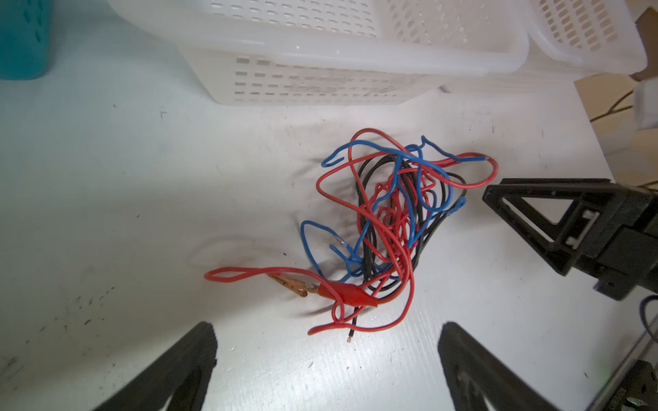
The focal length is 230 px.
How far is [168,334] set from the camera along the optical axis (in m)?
0.147

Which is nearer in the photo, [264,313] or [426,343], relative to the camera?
[264,313]

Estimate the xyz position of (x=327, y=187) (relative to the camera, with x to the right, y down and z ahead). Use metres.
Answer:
(-0.001, -0.015, 0.206)

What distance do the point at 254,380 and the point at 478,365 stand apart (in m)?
0.147

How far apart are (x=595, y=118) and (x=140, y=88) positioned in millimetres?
743

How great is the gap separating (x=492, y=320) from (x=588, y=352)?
17.5cm

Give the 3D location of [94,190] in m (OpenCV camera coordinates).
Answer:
(-0.151, -0.009, 0.148)

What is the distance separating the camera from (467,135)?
28.9 centimetres

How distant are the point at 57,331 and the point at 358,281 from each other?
193 mm

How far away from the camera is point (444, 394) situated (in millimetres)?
208

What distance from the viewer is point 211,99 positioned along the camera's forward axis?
7.28 inches

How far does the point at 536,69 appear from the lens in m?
0.227

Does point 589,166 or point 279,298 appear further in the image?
point 589,166

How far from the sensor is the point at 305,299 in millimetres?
181

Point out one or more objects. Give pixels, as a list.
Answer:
- cables [391, 220]

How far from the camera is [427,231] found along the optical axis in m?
0.195

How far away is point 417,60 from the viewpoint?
12.6cm

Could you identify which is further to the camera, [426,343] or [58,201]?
[426,343]
